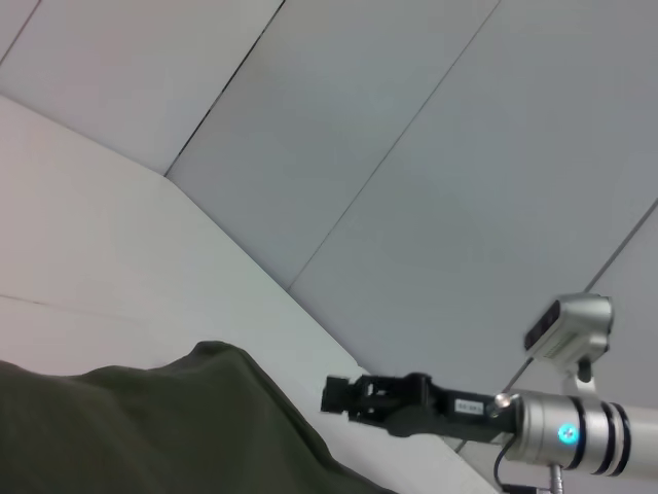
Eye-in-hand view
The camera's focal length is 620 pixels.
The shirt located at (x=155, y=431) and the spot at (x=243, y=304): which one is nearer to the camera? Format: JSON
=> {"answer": "shirt located at (x=155, y=431)"}
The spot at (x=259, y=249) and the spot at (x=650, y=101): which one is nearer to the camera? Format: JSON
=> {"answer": "spot at (x=650, y=101)"}
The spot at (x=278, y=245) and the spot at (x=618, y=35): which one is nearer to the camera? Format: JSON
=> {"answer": "spot at (x=618, y=35)"}
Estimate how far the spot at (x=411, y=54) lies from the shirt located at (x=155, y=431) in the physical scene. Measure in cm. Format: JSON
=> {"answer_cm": 79.1}
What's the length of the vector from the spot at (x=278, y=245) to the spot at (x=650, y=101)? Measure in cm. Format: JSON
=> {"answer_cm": 59.5}
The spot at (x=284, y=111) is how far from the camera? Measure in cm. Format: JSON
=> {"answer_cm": 111.7}
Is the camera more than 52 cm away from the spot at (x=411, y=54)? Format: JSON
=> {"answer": true}
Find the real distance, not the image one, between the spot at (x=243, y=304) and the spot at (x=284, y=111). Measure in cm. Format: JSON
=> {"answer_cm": 43.5}
